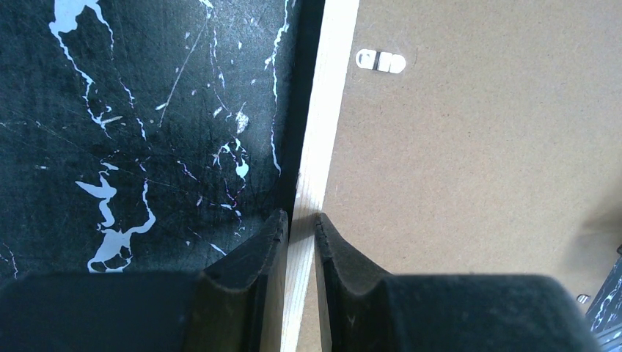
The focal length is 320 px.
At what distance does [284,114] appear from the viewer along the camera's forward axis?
0.469 ft

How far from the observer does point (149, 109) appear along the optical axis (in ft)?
0.39

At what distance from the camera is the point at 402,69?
0.482ft

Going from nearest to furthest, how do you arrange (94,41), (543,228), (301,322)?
(94,41)
(301,322)
(543,228)

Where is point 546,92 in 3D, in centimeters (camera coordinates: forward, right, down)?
(18.2, 14.0, -5.0)

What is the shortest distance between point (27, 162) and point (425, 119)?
17.0 cm

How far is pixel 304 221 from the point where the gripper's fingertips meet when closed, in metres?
0.004

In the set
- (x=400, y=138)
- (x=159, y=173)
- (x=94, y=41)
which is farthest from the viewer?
(x=400, y=138)

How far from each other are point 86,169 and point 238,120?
0.06 meters

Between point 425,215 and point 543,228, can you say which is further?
point 543,228

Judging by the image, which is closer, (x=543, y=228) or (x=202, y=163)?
(x=202, y=163)

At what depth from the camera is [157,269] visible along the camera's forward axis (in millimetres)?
146

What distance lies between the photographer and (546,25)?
163 millimetres

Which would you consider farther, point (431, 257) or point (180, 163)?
point (431, 257)

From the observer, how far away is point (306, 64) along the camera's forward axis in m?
0.13

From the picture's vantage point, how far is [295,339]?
18.2cm

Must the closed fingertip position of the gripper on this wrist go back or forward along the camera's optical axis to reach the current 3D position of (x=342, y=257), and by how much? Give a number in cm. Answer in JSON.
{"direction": "back", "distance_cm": 6.0}

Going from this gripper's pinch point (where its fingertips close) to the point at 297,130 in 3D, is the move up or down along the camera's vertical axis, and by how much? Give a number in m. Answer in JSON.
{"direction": "up", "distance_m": 0.039}

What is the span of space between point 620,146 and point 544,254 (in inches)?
3.65

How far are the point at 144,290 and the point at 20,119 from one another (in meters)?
0.11

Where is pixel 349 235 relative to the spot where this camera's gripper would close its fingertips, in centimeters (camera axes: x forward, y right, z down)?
(2.6, 2.7, 1.3)

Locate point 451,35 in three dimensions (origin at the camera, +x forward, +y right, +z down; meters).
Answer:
(0.148, 0.069, -0.068)

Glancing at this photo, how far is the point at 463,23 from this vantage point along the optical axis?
0.485 ft

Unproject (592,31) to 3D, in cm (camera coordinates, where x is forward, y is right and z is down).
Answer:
(17.4, 16.0, -8.2)

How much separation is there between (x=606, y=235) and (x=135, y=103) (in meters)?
0.36

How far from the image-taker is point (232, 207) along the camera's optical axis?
15.0 centimetres

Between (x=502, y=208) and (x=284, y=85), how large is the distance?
0.549 ft
